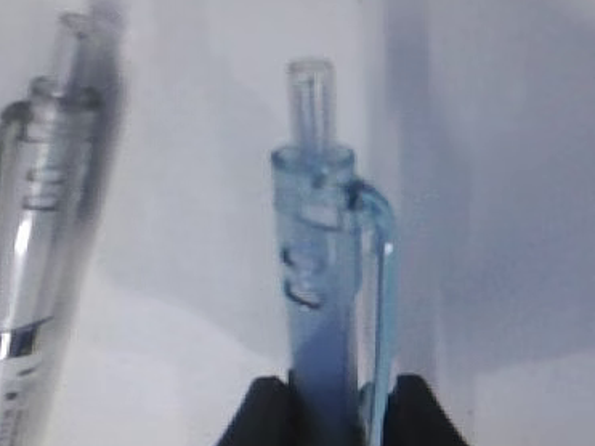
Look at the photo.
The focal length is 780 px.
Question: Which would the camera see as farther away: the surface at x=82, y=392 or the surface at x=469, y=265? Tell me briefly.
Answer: The surface at x=82, y=392 sits farther back.

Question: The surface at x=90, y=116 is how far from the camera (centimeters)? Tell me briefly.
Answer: It's roughly 12.4 cm from the lens.

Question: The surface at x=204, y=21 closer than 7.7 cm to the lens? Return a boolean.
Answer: False

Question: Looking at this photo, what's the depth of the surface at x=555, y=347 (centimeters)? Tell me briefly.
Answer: 12.9 cm.

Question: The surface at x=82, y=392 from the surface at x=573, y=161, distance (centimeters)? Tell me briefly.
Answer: Around 10.0 cm.

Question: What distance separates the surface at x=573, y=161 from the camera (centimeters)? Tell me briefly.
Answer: Looks like 11.6 cm.

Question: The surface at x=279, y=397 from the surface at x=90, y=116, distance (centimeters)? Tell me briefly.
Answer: Roughly 5.2 cm in a straight line.

